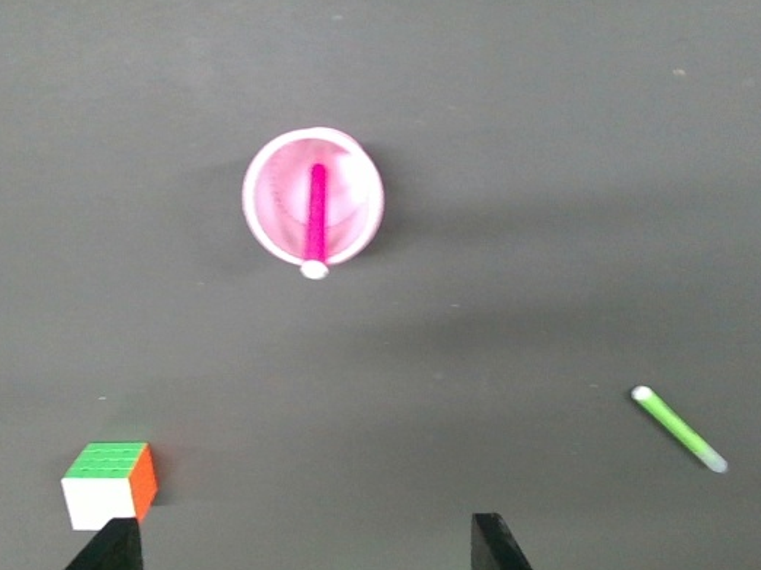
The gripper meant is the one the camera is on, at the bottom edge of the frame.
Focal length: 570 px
I need to point straight at the pink cup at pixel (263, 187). How much left/right, how much up/down? [centimetres] Round it. -> left by 5 centimetres, up by 15 centimetres
The pink marker at pixel (315, 245): how far in front of the fingers, along the direction the hand points? [centimetres] Round it. -> 20 centimetres
The pink cup: still ahead of the fingertips after they advance 10 centimetres in the direction they face? -> yep
how far up or down should you move the gripper, in its own frame, to line up on the pink marker at pixel (315, 245)? [centimetres] Round it. -> up by 10 centimetres
